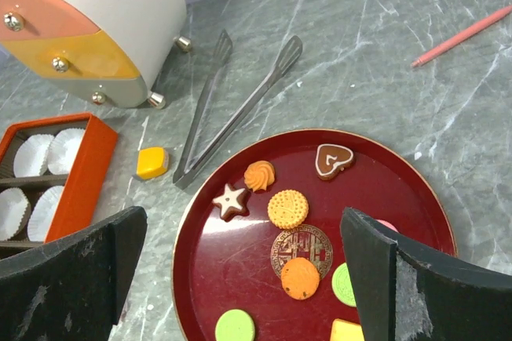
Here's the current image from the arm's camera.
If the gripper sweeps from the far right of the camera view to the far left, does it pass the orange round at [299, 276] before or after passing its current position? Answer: before
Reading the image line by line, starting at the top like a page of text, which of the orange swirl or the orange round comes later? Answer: the orange round
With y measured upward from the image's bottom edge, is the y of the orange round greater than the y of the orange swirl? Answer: no
